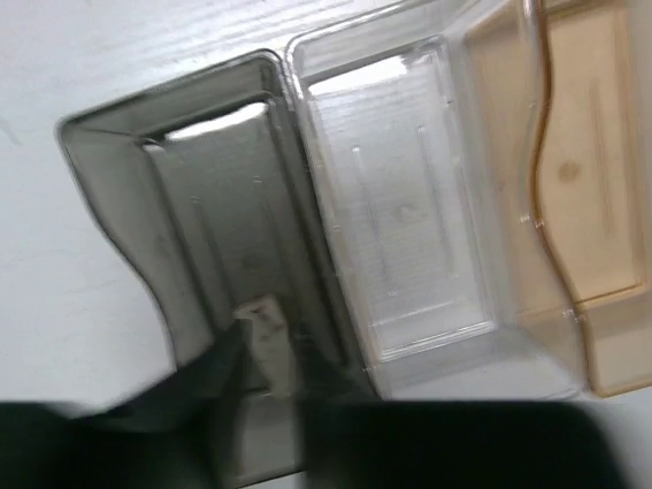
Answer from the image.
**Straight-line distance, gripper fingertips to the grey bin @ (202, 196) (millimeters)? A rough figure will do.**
about 97mm

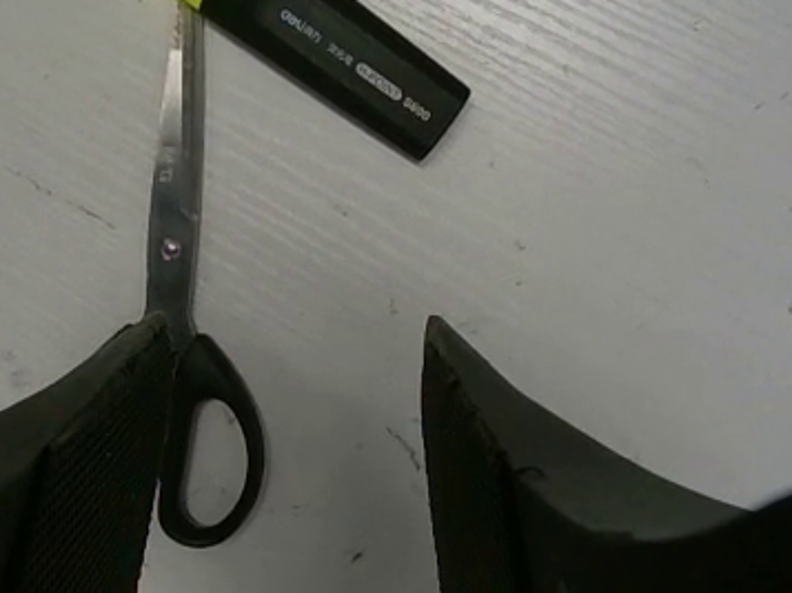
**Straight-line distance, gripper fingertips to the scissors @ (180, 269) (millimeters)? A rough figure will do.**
about 109mm

